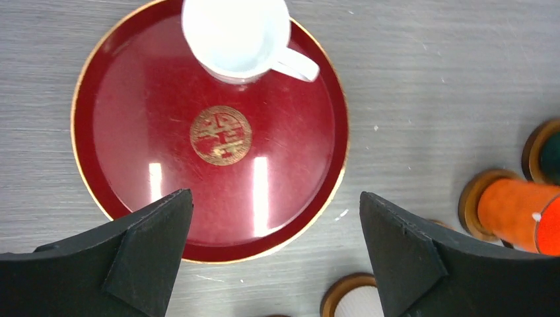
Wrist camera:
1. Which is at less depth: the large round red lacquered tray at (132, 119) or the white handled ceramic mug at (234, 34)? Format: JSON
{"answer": "white handled ceramic mug"}
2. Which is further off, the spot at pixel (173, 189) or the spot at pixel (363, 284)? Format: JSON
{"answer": "spot at pixel (363, 284)"}
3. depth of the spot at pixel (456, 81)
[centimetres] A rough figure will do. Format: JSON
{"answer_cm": 38}
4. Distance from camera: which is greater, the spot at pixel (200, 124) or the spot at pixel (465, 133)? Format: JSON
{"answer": "spot at pixel (465, 133)"}
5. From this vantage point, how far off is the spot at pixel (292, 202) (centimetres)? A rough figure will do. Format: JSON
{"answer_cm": 37}
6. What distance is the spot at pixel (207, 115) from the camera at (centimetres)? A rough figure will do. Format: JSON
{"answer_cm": 33}
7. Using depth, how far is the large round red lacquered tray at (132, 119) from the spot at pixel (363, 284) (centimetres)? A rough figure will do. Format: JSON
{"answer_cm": 37}
